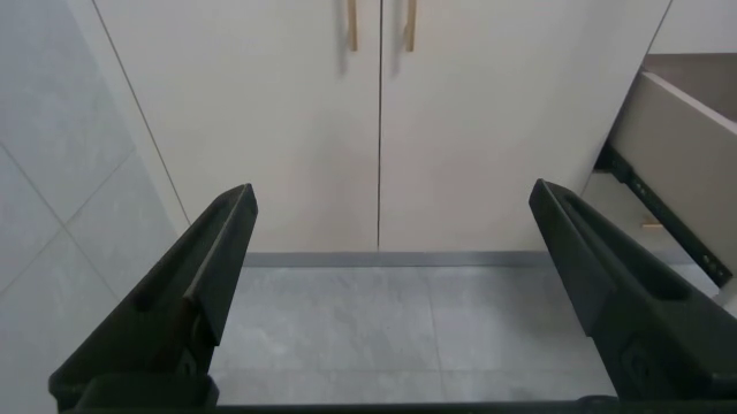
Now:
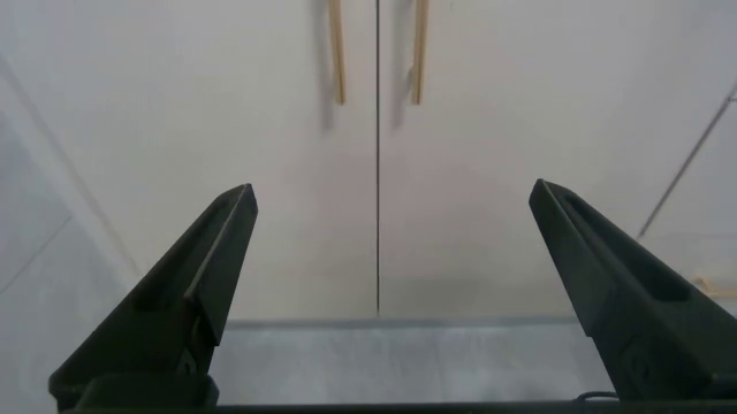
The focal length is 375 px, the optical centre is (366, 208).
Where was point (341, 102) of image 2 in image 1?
[353, 50]
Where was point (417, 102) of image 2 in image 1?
[411, 50]
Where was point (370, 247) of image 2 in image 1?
[372, 180]
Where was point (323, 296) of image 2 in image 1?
[332, 227]
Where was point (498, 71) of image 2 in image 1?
[470, 29]
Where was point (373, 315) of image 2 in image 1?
[374, 249]
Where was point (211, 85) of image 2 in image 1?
[257, 35]
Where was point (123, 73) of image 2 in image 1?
[193, 23]
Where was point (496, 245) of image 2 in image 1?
[475, 181]
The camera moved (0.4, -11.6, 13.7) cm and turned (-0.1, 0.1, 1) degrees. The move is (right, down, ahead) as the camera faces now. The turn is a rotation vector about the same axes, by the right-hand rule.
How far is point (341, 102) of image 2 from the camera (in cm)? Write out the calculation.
Same point in image 1: (353, 50)
Lens distortion: small
With the camera's turn undone = (353, 50) rotated by (0.1, -0.1, -1) degrees = (350, 49)
Parallax in y = 49 − 102 = -53 px
Pixels from centre = 49 − 208 = -159 px
Depth = (focal length × move down − pixels from centre × move ahead) / parallax = (375 × (-11.6) − (-159) × 13.7) / (-53) = (-4350 − (-2178.3)) / (-53) = -2171.7 / (-53) = 41.0 cm
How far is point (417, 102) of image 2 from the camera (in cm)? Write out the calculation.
Same point in image 1: (411, 50)
Lens distortion: small
With the camera's turn undone = (411, 50) rotated by (0.1, -0.1, -1) degrees = (408, 49)
Parallax in y = 49 − 102 = -53 px
Pixels from centre = 49 − 208 = -159 px
Depth = (focal length × move down − pixels from centre × move ahead) / parallax = (375 × (-11.6) − (-159) × 13.7) / (-53) = (-4350 − (-2178.3)) / (-53) = -2171.7 / (-53) = 41.0 cm
